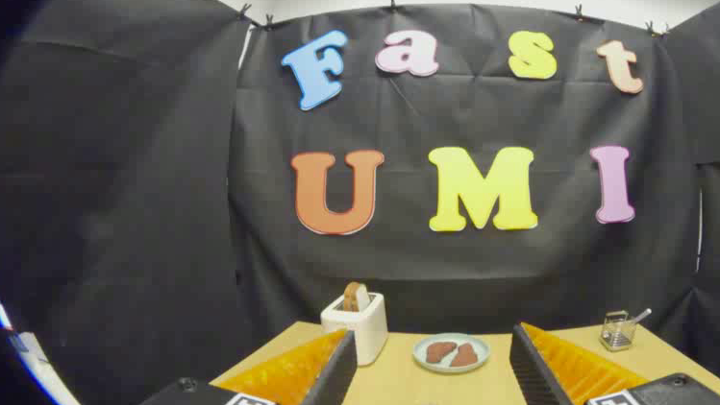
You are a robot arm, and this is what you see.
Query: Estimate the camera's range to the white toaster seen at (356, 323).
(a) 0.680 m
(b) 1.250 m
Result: (a) 0.680 m
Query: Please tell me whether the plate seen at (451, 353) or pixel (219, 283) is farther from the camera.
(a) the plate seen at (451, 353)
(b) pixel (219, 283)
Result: (b) pixel (219, 283)
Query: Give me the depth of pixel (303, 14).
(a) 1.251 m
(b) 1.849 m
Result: (a) 1.251 m
